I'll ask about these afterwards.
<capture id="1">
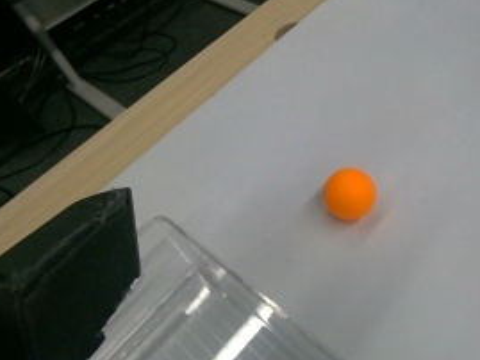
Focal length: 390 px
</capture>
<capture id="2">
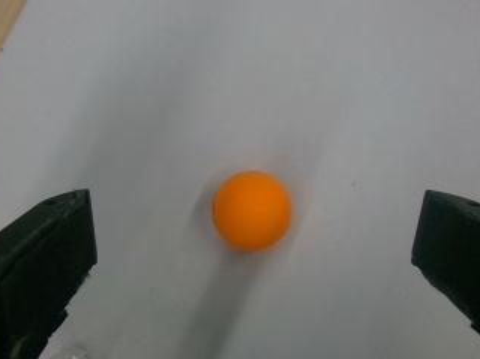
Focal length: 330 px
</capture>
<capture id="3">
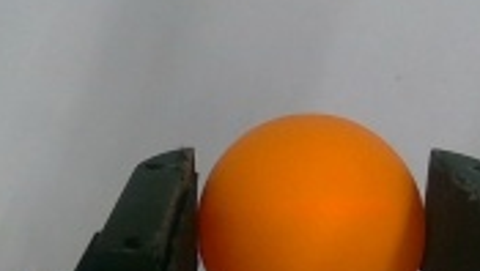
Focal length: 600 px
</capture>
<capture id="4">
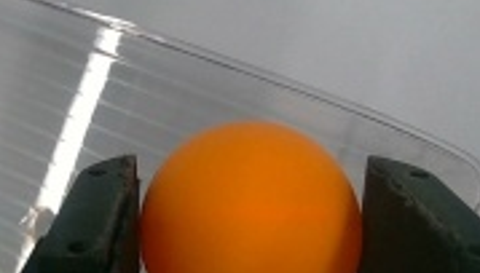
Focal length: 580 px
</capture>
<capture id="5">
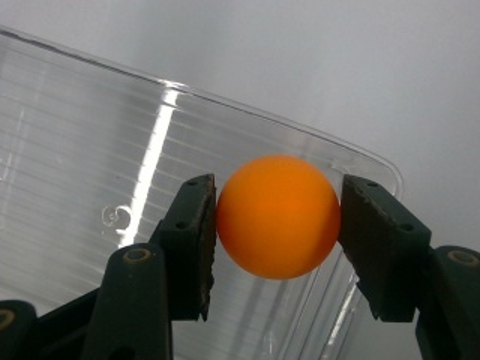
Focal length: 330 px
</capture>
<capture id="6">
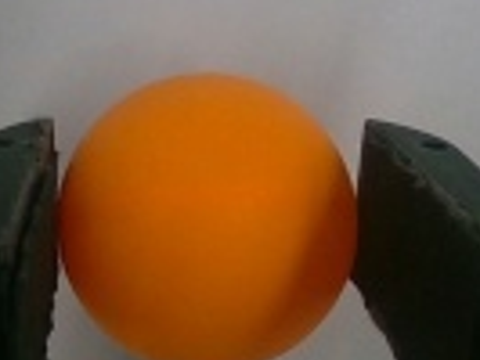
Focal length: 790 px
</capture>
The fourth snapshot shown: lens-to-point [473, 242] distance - 74 mm
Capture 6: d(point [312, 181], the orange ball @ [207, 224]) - 13 mm
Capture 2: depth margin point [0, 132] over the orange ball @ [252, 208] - 53 mm
